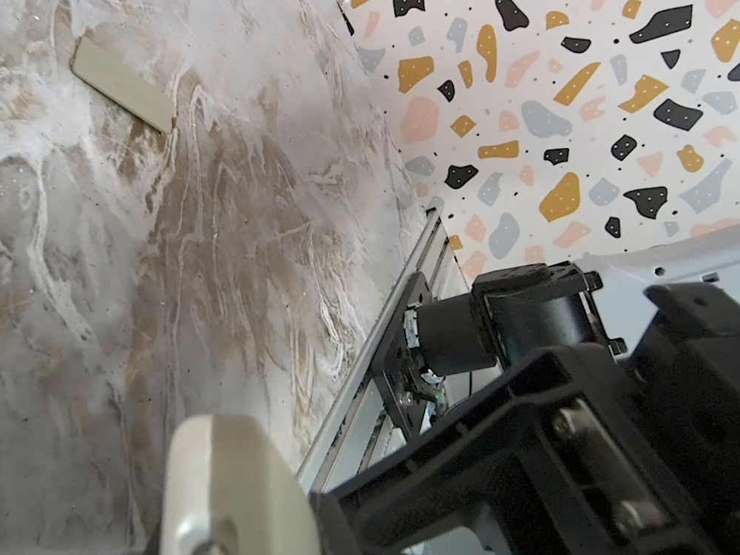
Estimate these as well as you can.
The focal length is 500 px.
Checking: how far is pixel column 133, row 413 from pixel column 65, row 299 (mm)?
That's roughly 51 mm.
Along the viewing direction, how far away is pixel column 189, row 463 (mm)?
Maybe 66 mm.
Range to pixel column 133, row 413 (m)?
It's 0.188 m away.
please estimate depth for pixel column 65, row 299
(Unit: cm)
Pixel column 65, row 299 sits about 17.0 cm away.
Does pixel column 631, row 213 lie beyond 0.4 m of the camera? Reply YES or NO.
YES
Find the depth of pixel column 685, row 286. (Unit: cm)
Pixel column 685, row 286 sits about 14.1 cm away.
